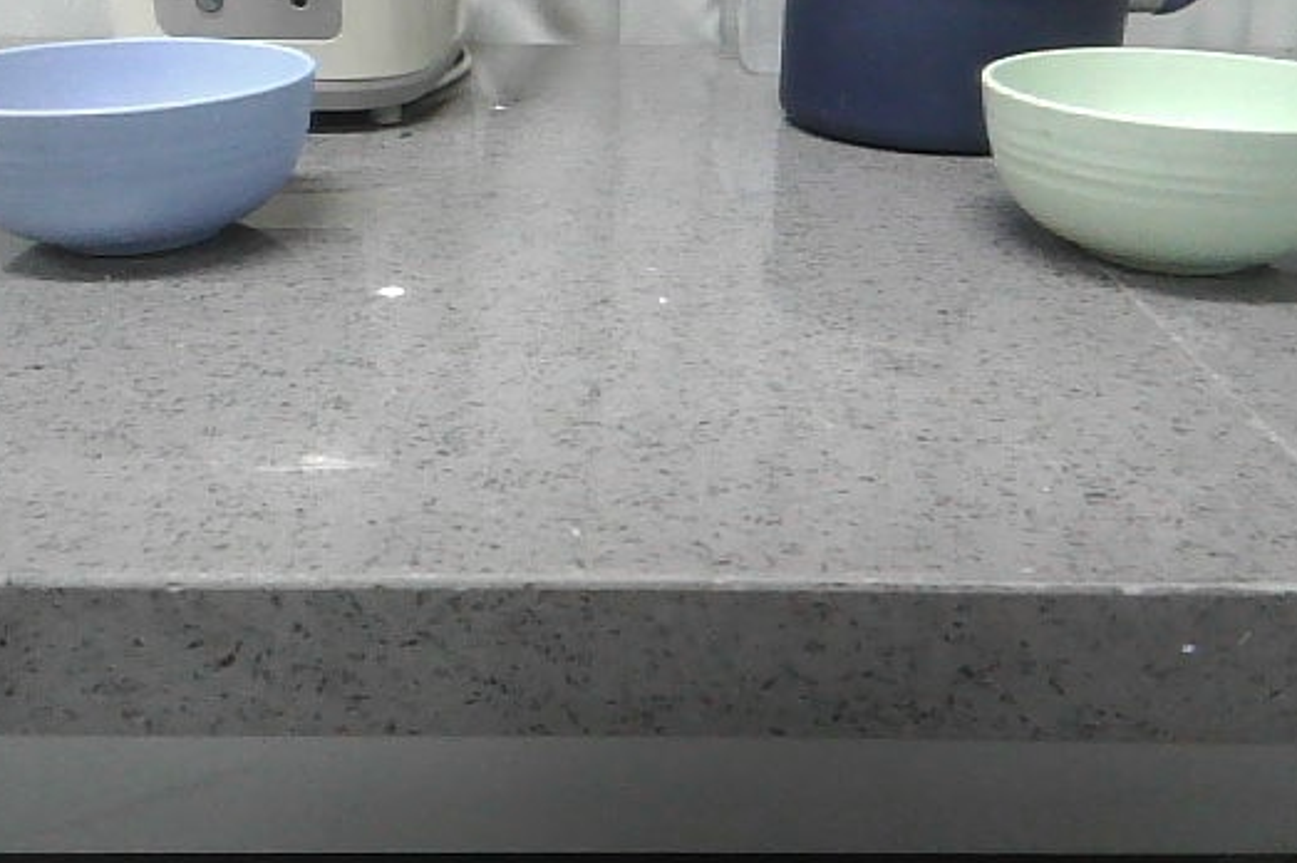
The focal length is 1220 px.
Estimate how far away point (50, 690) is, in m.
0.253
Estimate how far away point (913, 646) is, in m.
0.249
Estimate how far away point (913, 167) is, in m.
0.544
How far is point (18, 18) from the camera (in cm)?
83.0
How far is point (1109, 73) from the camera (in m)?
0.472
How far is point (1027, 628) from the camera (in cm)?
24.7
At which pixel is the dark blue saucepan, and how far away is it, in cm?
(896, 13), 52.8 cm
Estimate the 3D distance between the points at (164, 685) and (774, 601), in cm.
12.8
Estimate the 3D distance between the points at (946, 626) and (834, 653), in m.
0.023
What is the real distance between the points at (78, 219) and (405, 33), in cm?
23.5
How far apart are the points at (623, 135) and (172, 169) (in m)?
0.501
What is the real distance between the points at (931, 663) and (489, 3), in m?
0.733
